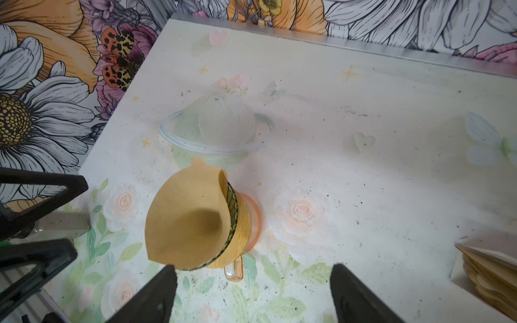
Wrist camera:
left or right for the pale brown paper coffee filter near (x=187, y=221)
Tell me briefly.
Left.
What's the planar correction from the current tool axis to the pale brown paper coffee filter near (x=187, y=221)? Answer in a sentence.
In the gripper frame, pointing the fingers straight at the pale brown paper coffee filter near (x=187, y=221) calls for a shift of 7.7 centimeters left and 6.1 centimeters down.
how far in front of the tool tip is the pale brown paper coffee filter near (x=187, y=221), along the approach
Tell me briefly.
The pale brown paper coffee filter near (x=187, y=221): 10.7 centimeters.
